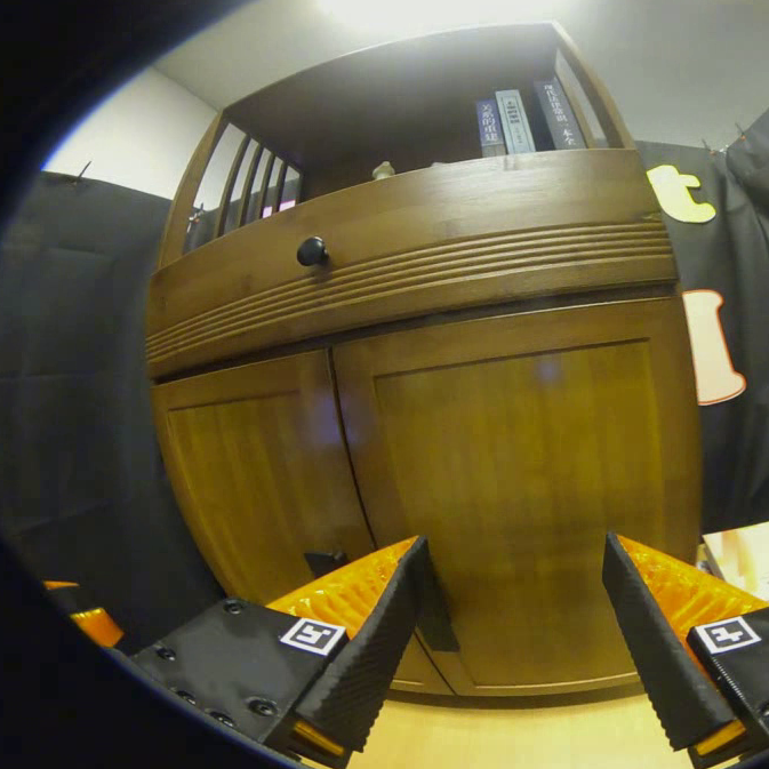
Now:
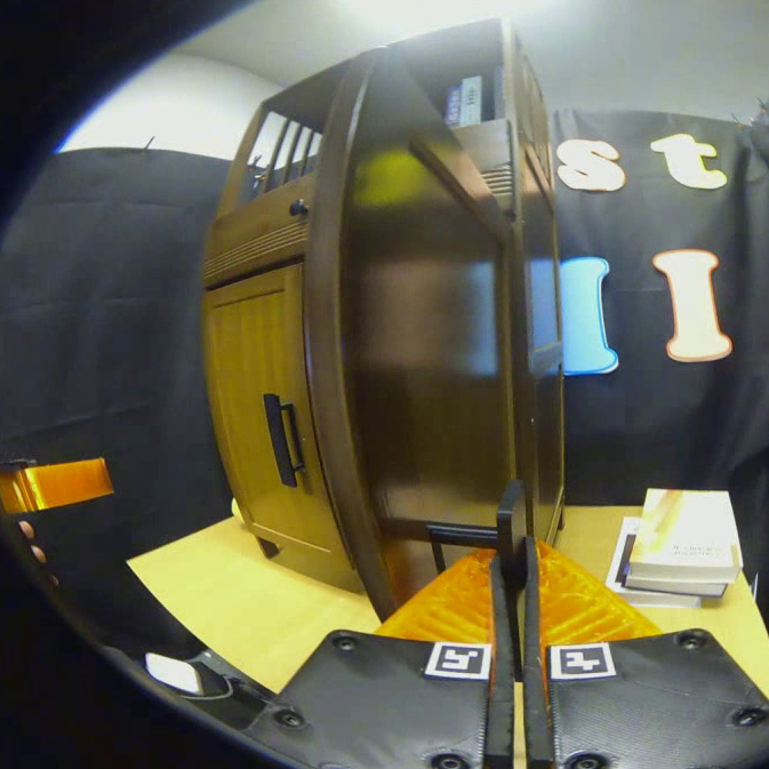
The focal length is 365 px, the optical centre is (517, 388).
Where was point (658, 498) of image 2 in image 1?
[719, 542]
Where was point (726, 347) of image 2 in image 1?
[741, 385]
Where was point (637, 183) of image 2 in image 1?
hidden
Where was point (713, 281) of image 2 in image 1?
[720, 320]
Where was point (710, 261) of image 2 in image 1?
[715, 299]
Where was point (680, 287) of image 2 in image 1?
[693, 330]
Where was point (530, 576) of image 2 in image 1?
on the gripper
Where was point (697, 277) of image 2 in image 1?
[706, 317]
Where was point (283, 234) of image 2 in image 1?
[285, 297]
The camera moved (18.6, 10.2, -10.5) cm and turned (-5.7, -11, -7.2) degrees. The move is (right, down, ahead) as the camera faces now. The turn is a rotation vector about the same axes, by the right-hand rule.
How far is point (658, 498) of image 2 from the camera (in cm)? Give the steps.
Match in image 1: (719, 542)
Lens distortion: too large to triangulate
Estimated depth ≈ 60.9 cm
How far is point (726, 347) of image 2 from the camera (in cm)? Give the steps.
Match in image 1: (741, 385)
Lens distortion: too large to triangulate
Estimated depth ≈ 78.8 cm
